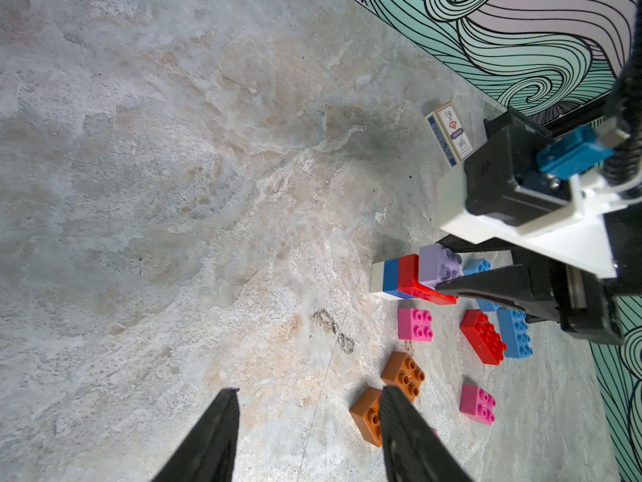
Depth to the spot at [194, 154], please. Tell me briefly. Roughly 23.0 centimeters.
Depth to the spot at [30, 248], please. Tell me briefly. Roughly 16.2 centimeters.
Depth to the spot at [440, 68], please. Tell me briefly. Roughly 50.4 centimeters.
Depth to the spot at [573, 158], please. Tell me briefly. Roughly 11.9 centimeters.
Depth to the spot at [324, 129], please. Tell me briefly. Roughly 31.7 centimeters.
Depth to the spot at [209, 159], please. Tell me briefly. Roughly 23.6 centimeters.
